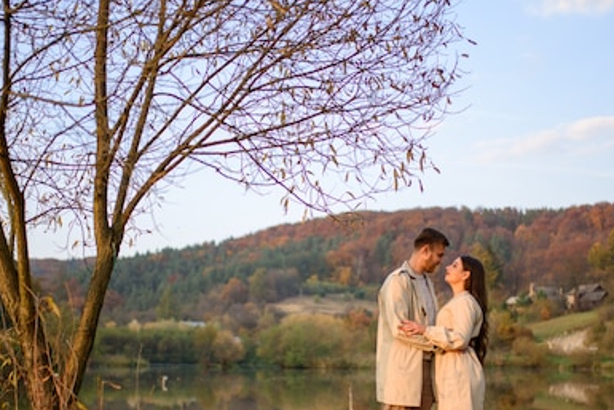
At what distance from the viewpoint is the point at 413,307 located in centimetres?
625

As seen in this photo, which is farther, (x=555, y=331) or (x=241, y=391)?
(x=555, y=331)

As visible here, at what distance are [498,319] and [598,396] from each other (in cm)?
1039

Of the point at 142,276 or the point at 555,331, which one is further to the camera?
the point at 142,276

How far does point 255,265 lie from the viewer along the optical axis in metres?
59.4

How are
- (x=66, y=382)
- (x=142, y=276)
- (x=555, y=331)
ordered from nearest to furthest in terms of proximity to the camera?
(x=66, y=382) < (x=555, y=331) < (x=142, y=276)

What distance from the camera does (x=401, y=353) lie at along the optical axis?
6178 mm

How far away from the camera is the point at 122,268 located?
57.3 metres

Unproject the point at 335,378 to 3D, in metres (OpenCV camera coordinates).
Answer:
(1.31, 7.93, 44.91)

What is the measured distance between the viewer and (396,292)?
20.1 ft

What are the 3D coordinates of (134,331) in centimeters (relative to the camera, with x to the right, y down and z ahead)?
(-776, 567, 4430)

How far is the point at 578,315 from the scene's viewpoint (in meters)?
44.5

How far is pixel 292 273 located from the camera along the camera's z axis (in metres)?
58.4

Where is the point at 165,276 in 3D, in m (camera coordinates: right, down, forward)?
(-8.20, 4.15, 57.01)

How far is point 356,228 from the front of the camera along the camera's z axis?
251 inches

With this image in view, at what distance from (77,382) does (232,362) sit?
144 feet

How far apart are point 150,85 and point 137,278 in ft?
165

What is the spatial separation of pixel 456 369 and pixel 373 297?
49.7 meters

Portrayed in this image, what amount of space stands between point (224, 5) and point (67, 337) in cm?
221

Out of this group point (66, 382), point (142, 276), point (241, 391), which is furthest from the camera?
point (142, 276)

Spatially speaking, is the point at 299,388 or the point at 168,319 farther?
the point at 168,319

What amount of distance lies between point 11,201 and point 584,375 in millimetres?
38282

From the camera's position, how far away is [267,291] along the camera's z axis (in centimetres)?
5662
